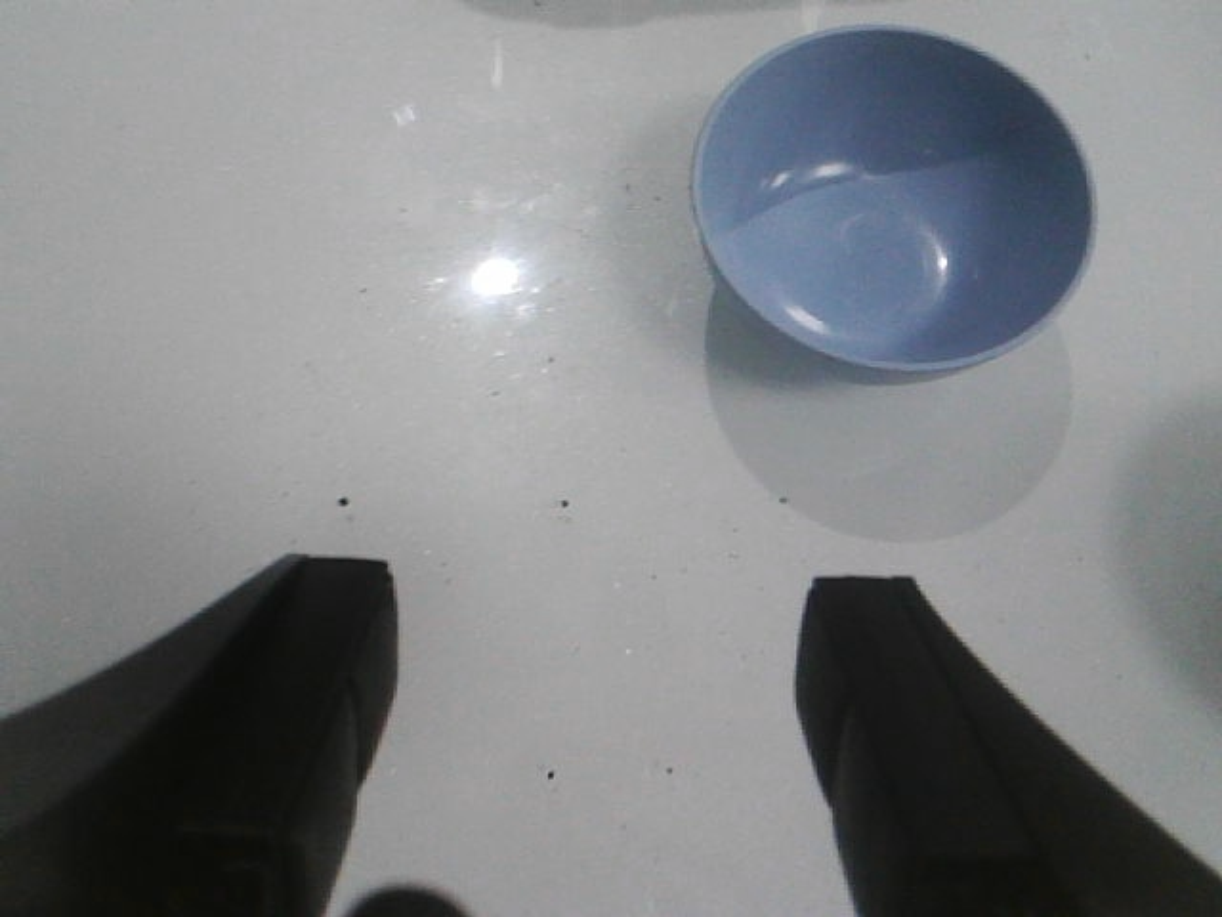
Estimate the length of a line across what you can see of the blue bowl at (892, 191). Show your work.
True size ≈ 13.1 cm
Edges: (703, 127), (1078, 268)
Size in pixels = √((1078 − 703)² + (268 − 127)²) = 401 px
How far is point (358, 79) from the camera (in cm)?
39.8
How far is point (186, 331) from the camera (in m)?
0.354
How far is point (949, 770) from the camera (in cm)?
8.1
